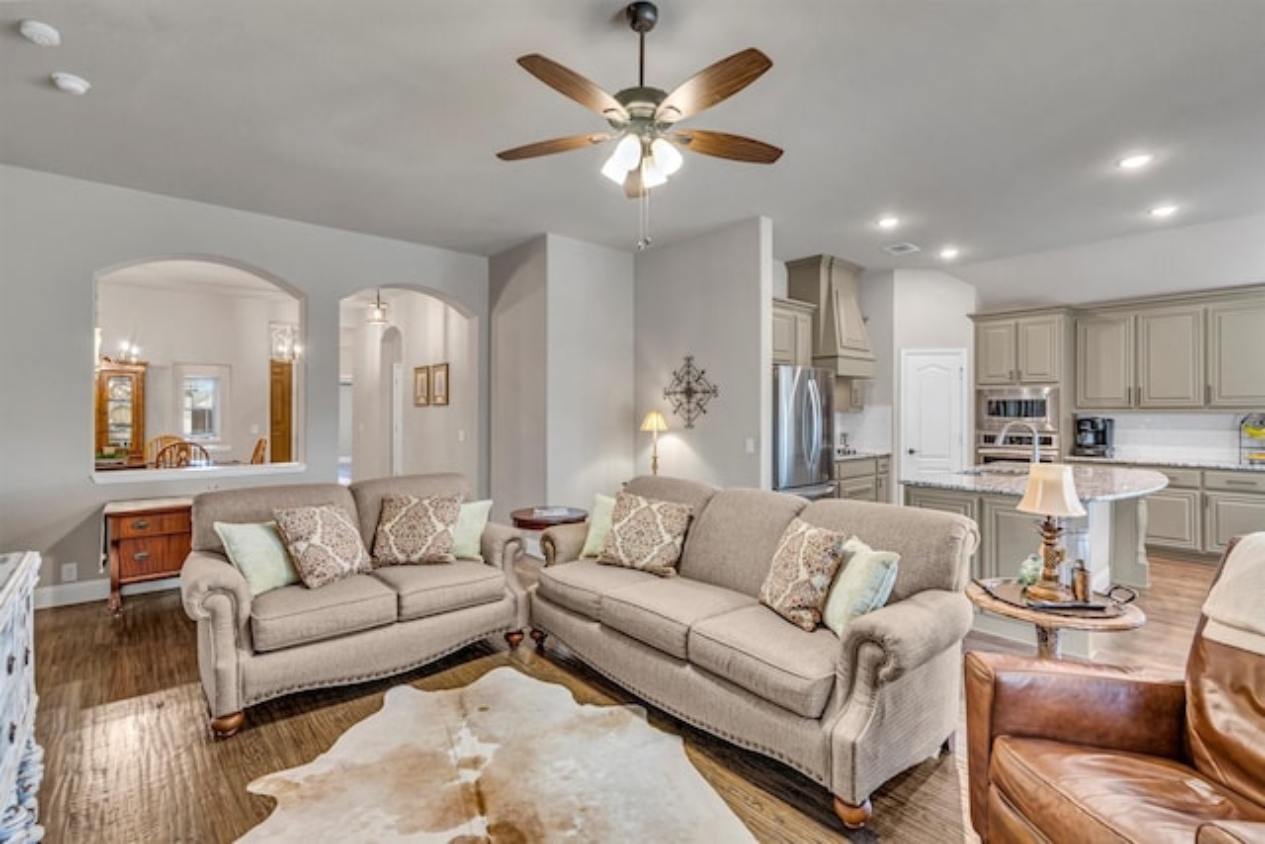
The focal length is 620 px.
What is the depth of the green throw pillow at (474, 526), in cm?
369.3
